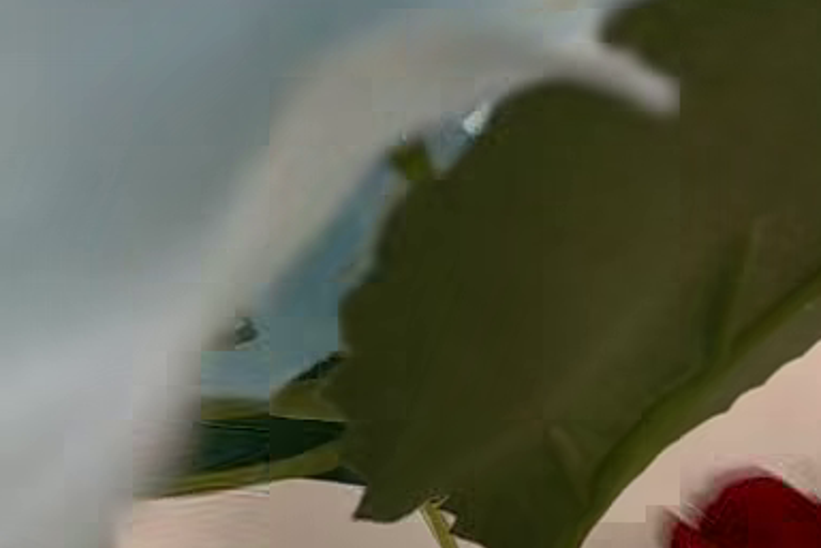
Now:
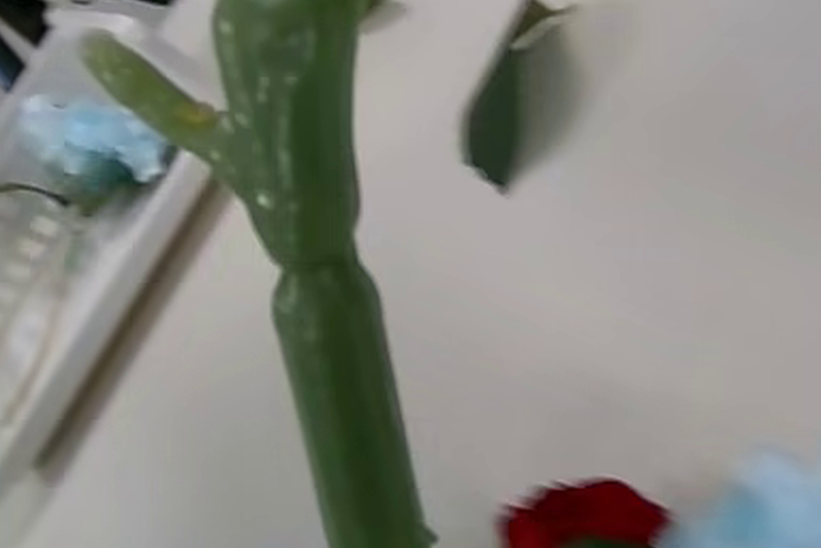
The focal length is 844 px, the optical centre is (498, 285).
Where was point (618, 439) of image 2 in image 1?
[744, 426]
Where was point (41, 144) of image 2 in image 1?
out of view
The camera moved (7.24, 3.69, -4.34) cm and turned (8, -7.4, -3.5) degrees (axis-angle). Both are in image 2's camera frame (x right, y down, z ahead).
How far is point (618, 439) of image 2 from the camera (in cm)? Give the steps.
Same point in image 1: (744, 426)
Lens distortion: small
Corrected for the turn = (744, 426) rotated by (-8, 7.4, 3.5) degrees = (865, 581)
Shift in x = 865 - 618 = 247 px
Pixels from centre = 865 - 498 = 367 px
Depth = (focal length * move right - pixels from centre * move ahead) / shift = (844 * 7.24 - 367 * (-4.34)) / 247 = (6110.56 - (-1592.78)) / 247 = 7703.34 / 247 = 31.2 cm
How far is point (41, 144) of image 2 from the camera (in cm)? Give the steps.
Same point in image 1: out of view, so can't triangulate
Depth: about 69.4 cm
